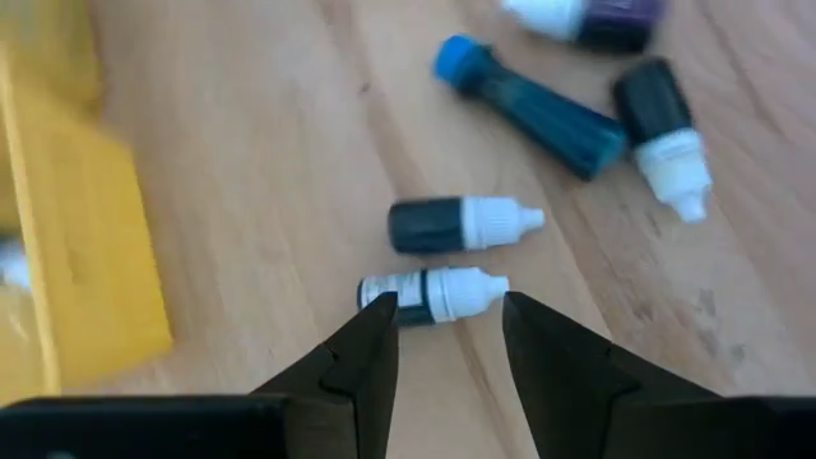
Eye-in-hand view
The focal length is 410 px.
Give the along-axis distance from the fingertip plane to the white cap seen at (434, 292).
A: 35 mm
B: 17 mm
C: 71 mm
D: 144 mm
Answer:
B
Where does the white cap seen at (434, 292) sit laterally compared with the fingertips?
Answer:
left: 3 mm
